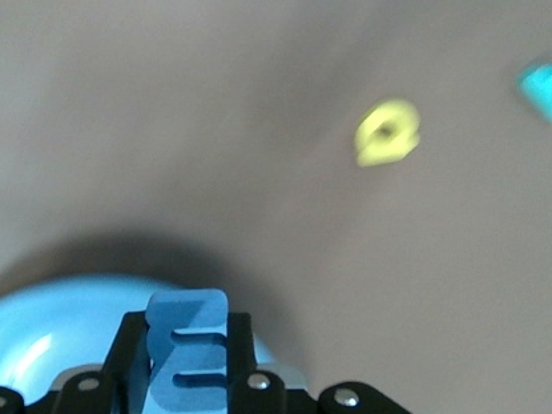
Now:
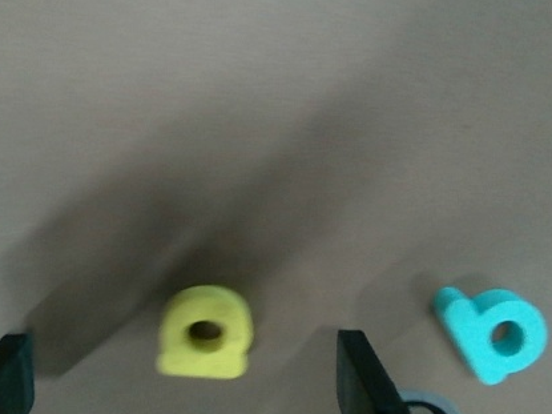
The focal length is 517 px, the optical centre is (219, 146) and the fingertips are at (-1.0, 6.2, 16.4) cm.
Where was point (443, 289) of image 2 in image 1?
[523, 70]
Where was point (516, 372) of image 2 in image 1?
out of view
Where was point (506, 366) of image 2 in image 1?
out of view
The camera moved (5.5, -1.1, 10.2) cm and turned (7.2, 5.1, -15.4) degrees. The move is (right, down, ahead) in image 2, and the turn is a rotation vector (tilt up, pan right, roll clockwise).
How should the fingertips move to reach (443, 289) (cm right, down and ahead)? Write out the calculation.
Match in image 1: (523, 70)
Lens distortion: small
Corrected for the turn = (523, 70) rotated by (-7.2, -5.1, 15.4) degrees = (464, 210)
Disparity in y = 210 - 289 = -79 px
Pixels from centre = 210 - 146 = 64 px
Depth = (focal length * move down - pixels from centre * move ahead) / disparity = (517 * (-1.1) - 64 * 10.2) / (-79) = (-568.7 - 652.8) / (-79) = -1221.5 / (-79) = 15.5 cm
Right of the camera = (x - centre x) * depth / focal length = (443 - 219) * 15.5 / 517 = 6.7 cm
Down from the camera = (y - centre y) * depth / focal length = (289 - 146) * 15.5 / 517 = 4.3 cm
From the fingertips = (right, down, depth) - fingertips = (6.7, 4.3, 15.5) - (-1.0, 6.2, 16.4) = (7.7, -1.9, -0.9) cm
If I closed now, would that point be between the fingertips? no
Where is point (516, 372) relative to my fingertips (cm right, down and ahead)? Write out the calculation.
Match in image 1: out of view, so can't triangulate
Estimated depth ≈ 15.1 cm
Right of the camera ≈ 8.8 cm
Down from the camera ≈ 6.7 cm
From the fingertips = (right, down, depth) - fingertips = (8.8, 6.7, 15.1) - (-1.0, 6.2, 16.4) = (9.8, 0.5, -1.3) cm
If I closed now, would that point be between the fingertips? no
